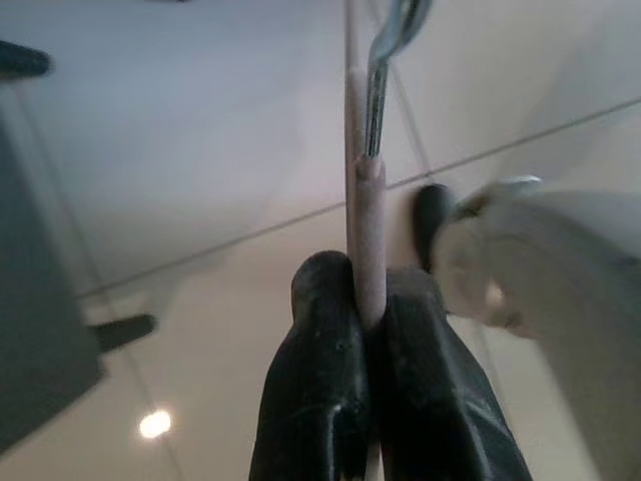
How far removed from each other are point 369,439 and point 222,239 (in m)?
0.586

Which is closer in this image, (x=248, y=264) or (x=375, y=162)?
(x=375, y=162)

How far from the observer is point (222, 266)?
617 mm

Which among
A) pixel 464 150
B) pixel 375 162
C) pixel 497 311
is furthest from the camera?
pixel 464 150

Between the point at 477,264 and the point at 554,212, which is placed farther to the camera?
the point at 477,264

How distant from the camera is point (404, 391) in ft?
0.199

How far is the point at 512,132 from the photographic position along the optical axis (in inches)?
23.14

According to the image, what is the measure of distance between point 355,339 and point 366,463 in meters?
0.018

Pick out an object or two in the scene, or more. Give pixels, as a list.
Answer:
- hanger [366, 230]
- metal hook [379, 64]

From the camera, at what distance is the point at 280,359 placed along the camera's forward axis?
67 mm

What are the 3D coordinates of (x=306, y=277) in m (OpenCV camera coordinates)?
(-0.004, 0.007, 0.080)

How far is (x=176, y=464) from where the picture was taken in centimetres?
65.6

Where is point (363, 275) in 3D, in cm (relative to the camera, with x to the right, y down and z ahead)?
(0.7, 0.6, 7.4)

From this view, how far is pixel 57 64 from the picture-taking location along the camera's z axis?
0.640 m

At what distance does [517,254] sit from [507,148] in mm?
413

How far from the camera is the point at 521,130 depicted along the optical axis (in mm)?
586

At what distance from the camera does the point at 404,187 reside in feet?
1.985
